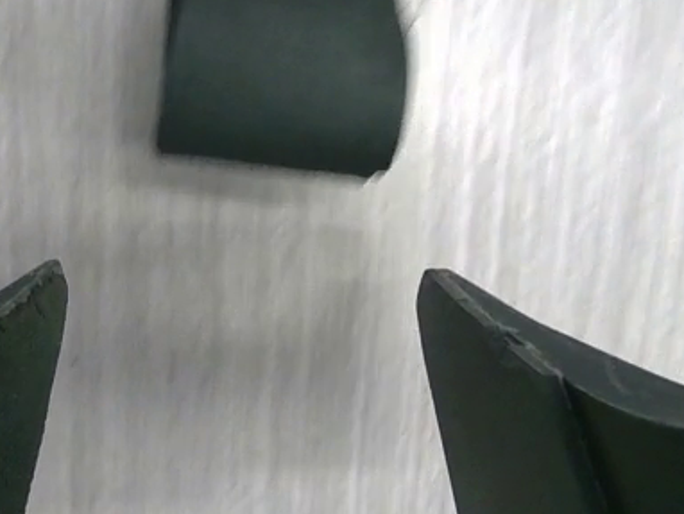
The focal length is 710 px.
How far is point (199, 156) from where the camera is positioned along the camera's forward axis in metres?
0.142

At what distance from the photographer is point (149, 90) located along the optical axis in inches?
6.21

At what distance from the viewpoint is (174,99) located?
131mm

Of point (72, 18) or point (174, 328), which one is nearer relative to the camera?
point (72, 18)

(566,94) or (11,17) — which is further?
(566,94)

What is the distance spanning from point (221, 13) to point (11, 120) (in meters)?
0.059

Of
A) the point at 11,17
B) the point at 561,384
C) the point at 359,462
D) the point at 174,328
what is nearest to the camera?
the point at 561,384

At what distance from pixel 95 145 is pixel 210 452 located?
0.084 m

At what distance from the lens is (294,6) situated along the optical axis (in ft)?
0.440

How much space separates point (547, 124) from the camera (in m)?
0.181

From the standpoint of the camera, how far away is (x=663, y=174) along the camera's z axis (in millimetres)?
191

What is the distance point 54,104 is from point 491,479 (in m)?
0.119

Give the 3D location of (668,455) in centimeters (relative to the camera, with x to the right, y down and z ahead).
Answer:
(3.0, 1.8, 6.9)

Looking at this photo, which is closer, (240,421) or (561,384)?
(561,384)

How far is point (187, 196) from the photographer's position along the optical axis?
0.166m

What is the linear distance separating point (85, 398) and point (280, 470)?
5.4 centimetres

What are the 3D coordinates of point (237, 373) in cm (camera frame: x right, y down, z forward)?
(-2.7, 2.9, 18.0)

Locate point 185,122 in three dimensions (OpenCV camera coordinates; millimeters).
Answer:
(-31, -26, 134)

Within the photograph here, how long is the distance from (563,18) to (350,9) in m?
0.065

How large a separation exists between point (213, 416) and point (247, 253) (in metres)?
0.044

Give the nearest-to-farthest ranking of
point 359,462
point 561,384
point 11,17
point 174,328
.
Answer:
point 561,384 → point 11,17 → point 174,328 → point 359,462

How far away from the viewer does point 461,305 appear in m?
0.127

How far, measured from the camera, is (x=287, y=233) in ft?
0.569
